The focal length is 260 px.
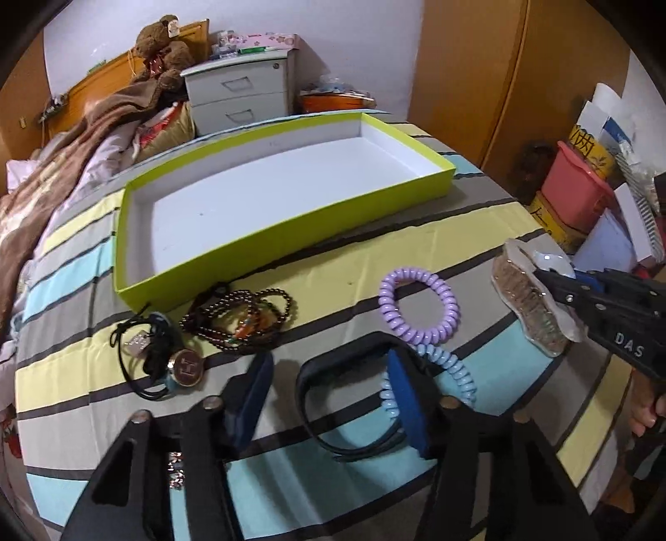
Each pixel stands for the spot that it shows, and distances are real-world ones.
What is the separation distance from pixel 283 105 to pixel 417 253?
903 millimetres

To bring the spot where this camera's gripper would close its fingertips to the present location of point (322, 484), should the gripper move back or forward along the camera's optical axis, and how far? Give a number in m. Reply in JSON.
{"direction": "back", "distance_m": 0.037}

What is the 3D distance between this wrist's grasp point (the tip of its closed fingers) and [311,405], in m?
0.029

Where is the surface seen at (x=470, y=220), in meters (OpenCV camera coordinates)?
(0.128, -0.060, 0.200)

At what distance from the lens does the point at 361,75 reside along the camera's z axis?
3.224 feet

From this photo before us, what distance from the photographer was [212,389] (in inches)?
4.63

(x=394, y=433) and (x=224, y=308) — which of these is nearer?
(x=394, y=433)

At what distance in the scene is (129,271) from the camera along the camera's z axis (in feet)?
0.437

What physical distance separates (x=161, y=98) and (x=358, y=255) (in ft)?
3.661

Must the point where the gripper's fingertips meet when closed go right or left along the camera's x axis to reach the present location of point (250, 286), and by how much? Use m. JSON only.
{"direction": "left", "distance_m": 0.048}

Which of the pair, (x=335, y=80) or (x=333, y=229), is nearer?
(x=333, y=229)

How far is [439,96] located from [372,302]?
3.528 feet

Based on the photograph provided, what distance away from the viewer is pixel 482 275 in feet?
0.546

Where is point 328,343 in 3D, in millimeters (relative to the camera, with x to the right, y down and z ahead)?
(-1, 31, 136)

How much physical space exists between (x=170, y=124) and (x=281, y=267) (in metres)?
0.938

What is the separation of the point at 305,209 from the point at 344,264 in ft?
0.195

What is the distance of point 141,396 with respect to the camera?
0.355ft

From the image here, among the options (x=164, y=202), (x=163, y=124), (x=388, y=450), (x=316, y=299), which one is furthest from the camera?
(x=163, y=124)

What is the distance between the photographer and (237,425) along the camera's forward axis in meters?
0.064

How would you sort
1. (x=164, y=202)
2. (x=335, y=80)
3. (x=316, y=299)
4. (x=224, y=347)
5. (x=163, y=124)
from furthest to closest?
1. (x=335, y=80)
2. (x=163, y=124)
3. (x=164, y=202)
4. (x=316, y=299)
5. (x=224, y=347)

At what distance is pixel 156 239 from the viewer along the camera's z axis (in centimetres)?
17.1

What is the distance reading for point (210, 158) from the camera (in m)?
0.212

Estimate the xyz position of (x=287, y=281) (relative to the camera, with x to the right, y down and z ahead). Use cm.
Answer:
(-2.6, -0.3, 15.7)

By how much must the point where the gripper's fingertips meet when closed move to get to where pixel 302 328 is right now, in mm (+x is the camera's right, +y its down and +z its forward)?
(-14, -11, 10)

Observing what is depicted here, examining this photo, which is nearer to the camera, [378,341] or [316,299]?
[378,341]

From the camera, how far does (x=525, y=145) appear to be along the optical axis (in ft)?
1.696

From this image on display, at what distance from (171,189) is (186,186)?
0.016 m
